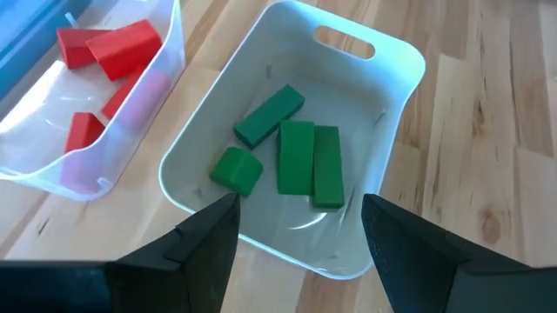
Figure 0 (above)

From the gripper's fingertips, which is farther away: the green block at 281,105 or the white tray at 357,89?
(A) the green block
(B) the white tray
(B) the white tray
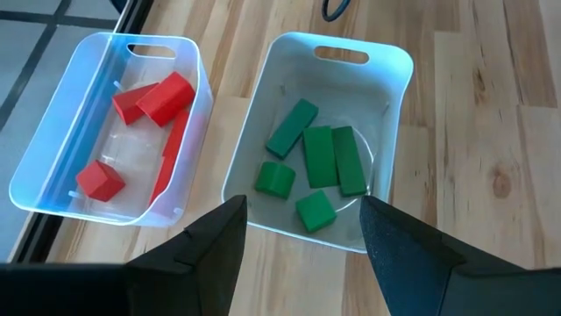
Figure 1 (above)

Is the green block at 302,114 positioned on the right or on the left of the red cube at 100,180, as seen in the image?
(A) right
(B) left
(A) right
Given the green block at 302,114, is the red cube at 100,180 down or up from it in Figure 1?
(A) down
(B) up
(A) down
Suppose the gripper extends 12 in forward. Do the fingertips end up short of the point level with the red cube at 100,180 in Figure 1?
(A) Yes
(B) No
(B) No
